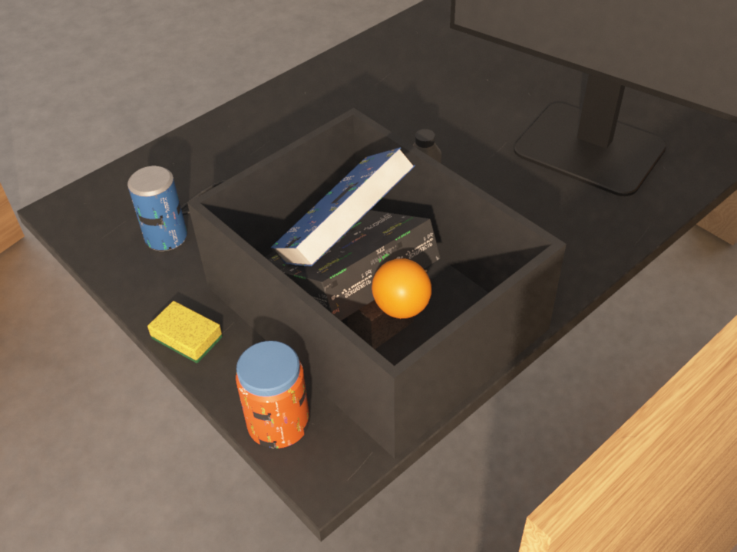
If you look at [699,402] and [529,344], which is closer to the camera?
[699,402]

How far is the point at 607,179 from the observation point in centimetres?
140.4

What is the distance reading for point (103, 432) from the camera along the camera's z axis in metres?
2.137

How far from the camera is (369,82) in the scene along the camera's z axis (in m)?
1.622

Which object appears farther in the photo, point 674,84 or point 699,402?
point 674,84

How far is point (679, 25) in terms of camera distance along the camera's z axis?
123.2 centimetres

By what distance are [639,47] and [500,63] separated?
399 mm

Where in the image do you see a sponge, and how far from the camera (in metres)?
[185,331], 1.186 metres

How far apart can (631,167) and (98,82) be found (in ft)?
7.576

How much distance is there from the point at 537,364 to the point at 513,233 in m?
1.169

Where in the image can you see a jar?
(272, 394)

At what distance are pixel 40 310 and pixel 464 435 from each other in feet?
4.034

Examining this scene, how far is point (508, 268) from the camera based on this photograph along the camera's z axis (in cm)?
118.4

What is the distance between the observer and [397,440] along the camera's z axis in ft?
3.444

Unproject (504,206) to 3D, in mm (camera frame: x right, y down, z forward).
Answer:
(179, -91, 1133)

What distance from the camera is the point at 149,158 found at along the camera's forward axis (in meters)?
1.488

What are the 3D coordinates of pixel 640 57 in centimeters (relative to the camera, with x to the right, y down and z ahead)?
(41.1, -33.1, 129.9)

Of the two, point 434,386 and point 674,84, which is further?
point 674,84

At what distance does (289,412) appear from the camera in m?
1.036
